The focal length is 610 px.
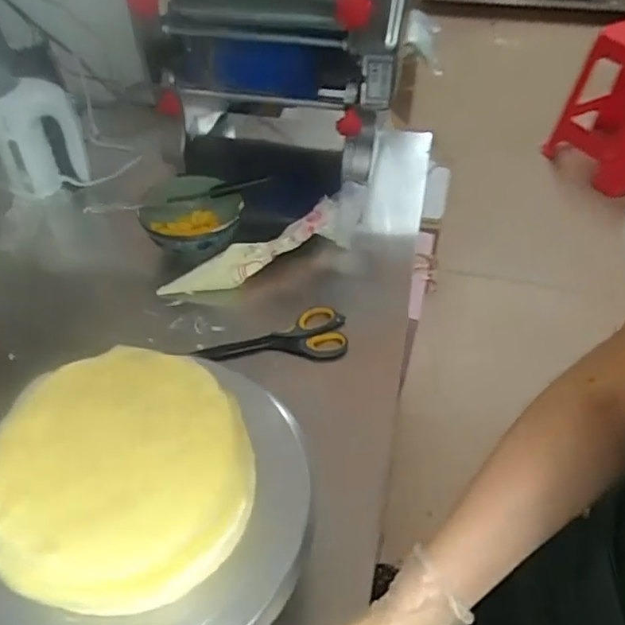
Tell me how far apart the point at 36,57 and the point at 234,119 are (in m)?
0.358

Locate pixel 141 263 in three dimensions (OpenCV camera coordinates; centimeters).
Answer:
(-29.4, -8.4, 102.9)

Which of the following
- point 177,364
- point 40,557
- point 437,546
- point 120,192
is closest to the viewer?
point 40,557

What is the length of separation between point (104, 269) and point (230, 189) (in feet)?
1.000

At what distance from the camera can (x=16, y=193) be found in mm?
963

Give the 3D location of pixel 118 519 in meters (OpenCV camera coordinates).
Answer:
(-0.129, 0.138, 0.399)

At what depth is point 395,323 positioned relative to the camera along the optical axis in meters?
1.243

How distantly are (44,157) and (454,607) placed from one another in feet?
2.884

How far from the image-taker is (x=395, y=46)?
761 mm

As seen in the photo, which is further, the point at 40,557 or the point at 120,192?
the point at 120,192

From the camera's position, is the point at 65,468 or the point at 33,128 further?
the point at 33,128

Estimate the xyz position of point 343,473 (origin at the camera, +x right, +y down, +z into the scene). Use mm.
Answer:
(41, 212, 804)

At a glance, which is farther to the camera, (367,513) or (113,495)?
(367,513)

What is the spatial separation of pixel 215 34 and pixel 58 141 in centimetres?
32.8

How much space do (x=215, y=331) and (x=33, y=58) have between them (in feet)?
2.067

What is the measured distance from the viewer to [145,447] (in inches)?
17.00

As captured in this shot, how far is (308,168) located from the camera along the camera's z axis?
3.639ft

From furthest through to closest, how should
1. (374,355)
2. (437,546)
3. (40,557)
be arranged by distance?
(374,355) → (437,546) → (40,557)

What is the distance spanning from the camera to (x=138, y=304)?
810mm

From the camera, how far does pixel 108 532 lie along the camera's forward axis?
0.394m

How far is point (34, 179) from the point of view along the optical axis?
94.9cm

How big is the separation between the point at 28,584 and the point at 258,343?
418 mm

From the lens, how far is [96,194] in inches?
41.93
